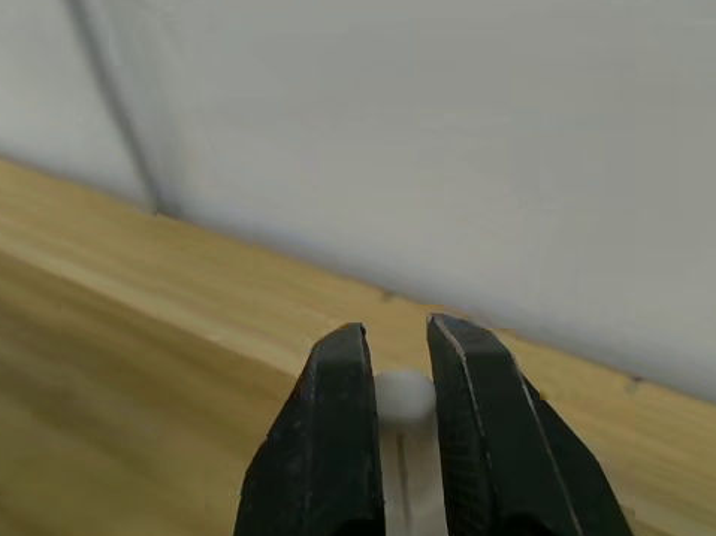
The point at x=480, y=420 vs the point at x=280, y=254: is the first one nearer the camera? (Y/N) Y
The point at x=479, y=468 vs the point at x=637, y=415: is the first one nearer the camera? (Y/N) Y
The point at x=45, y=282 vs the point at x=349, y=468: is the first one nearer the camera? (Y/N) N
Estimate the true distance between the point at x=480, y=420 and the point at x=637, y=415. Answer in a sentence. Taking depth into account, the point at x=480, y=420 and the point at x=637, y=415 are 189 millimetres apart.
